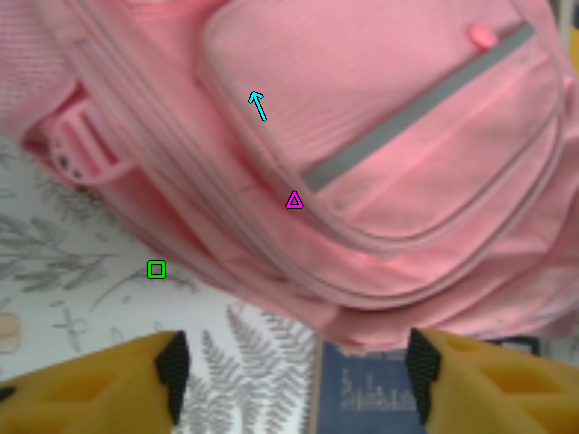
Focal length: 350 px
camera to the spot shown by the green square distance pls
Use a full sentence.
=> The z-distance from the camera to the spot shown by the green square is 19 centimeters.
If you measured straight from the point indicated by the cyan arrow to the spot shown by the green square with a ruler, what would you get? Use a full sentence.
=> distance from the point indicated by the cyan arrow to the spot shown by the green square is roughly 10 centimeters
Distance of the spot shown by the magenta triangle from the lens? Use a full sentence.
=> The depth of the spot shown by the magenta triangle is 15 centimeters.
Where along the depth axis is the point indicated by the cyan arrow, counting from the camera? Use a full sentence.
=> Looking through the camera, the point indicated by the cyan arrow is about 15 centimeters away.
